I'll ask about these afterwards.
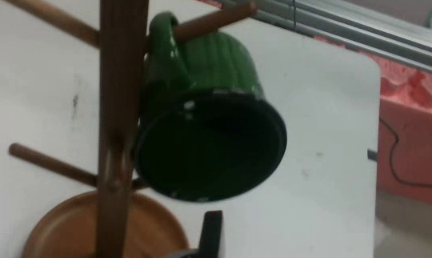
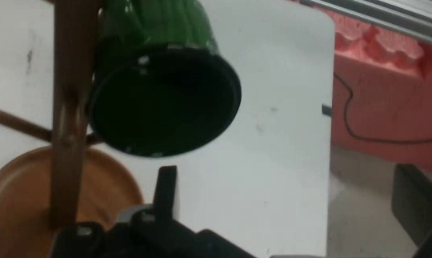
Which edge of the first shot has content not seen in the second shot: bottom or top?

Top.

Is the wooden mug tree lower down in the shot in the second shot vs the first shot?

No.

